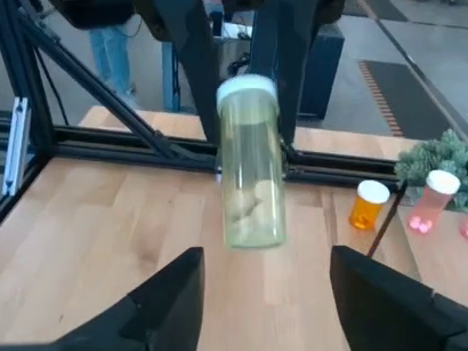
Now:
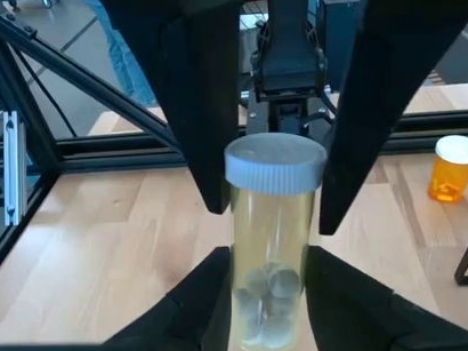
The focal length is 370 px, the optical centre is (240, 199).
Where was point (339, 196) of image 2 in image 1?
moved
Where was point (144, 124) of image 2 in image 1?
[133, 126]
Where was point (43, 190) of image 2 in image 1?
[37, 168]
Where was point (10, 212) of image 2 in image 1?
[8, 183]
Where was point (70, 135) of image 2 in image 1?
[63, 122]
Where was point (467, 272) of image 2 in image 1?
hidden
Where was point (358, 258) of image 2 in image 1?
[289, 261]
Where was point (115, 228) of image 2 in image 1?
[100, 211]
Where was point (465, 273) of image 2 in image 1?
hidden
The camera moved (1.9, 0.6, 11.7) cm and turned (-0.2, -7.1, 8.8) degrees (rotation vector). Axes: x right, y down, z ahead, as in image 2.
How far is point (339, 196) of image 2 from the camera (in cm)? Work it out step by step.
In image 1: it moved, so can't triangulate
Estimated depth ≈ 9.7 cm
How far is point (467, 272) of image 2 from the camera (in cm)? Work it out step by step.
In image 1: hidden, so can't triangulate
Estimated depth ≈ 35.4 cm
